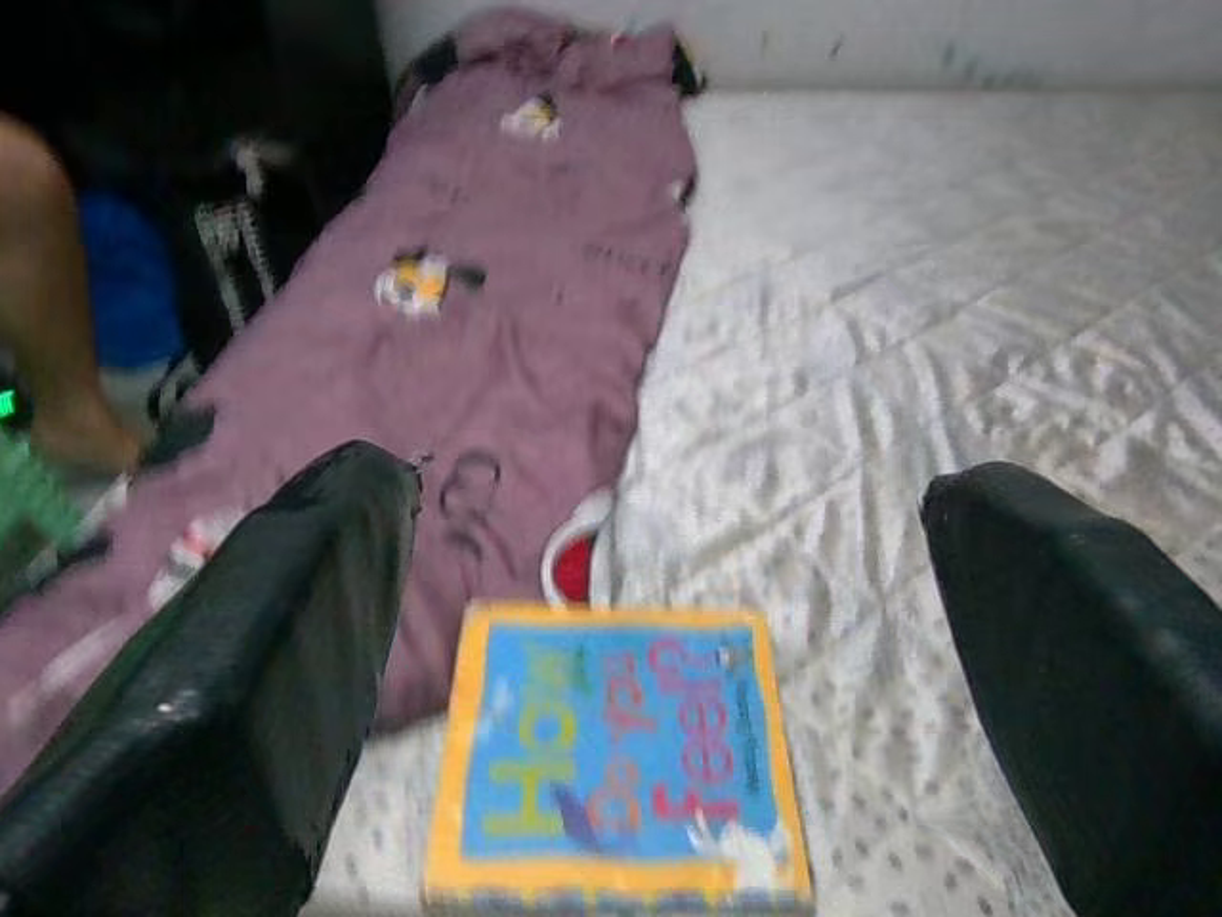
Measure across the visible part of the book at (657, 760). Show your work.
Physical span ≈ 18.7 cm
Edges: (442, 754), (791, 765)
Span in the image = √((791 - 442)² + (765 - 754)²) = 349 px
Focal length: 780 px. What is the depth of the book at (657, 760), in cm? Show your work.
Distance from the camera = focal length · physical span / span in the image = 780 · 18.7 / 349 = 41.8 cm
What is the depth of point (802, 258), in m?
0.858
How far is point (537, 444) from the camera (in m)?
0.574
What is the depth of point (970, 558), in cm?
9.1
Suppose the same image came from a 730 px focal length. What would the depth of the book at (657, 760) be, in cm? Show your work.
Distance from the camera = focal length · physical span / span in the image = 730 · 18.7 / 349 = 39.1 cm
